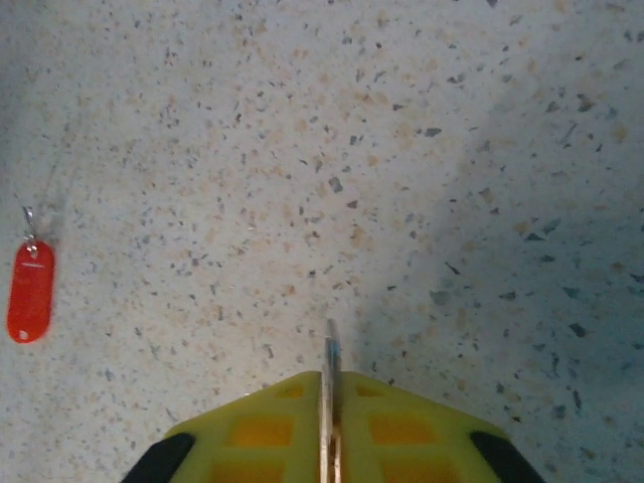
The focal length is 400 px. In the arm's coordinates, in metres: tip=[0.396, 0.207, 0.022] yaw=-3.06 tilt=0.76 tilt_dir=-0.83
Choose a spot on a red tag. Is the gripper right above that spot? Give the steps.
Red tag: pixel (32, 286)
Going straight down, the gripper lands at: (349, 383)
Gap right in the image ≈ -0.164 m
Gap up in the image ≈ 0.028 m
Image right, in the arm's axes = (cos(yaw), sin(yaw)) = (cos(-3.06), sin(-3.06)) = (-0.997, -0.082)
Image up, in the arm's axes = (-sin(yaw), cos(yaw)) = (0.082, -0.997)
Move = gap right × image right + gap up × image up = -0.164 × (-0.997, -0.082) + 0.028 × (0.082, -0.997) = (0.166, -0.014) m
New position = tip + move = (0.396, 0.207) + (0.166, -0.014) = (0.562, 0.193) m
Distance to move = √(0.166² + (-0.014)²) = 0.167 m
Lined up (within 0.02 m)? 0.167 ≥ 0.02, so no
